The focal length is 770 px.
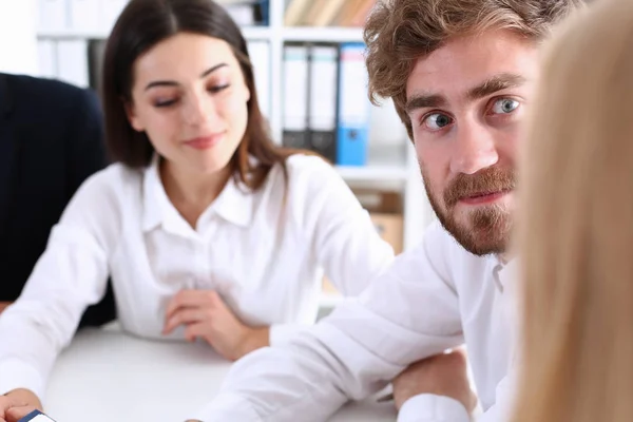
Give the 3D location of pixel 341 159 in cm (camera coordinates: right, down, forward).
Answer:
(8, -17, 260)

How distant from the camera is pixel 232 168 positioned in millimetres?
1541

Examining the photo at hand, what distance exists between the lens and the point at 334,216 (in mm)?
1468

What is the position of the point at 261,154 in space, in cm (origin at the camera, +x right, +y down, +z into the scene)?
(-11, -11, 155)

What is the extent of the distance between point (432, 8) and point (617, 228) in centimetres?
55

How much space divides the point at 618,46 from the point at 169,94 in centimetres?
108

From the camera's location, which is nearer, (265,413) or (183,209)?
(265,413)

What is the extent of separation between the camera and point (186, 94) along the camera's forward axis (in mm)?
1398

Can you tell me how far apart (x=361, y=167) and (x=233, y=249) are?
1182mm

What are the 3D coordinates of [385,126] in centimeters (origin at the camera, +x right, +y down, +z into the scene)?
(26, -32, 289)

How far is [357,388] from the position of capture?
43.4 inches

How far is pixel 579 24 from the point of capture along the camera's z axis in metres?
0.46

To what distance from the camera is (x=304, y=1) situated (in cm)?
249

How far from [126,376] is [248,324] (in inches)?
11.9

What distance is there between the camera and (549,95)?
463 millimetres

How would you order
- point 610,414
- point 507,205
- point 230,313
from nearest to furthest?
point 610,414 → point 507,205 → point 230,313

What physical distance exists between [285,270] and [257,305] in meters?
0.09

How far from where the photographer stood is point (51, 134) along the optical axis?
1.64 metres

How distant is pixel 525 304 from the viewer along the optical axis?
1.62ft

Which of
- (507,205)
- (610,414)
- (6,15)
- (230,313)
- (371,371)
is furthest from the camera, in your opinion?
(6,15)

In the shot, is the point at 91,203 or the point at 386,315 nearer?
the point at 386,315

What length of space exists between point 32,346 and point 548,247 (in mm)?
983

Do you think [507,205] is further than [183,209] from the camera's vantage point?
No
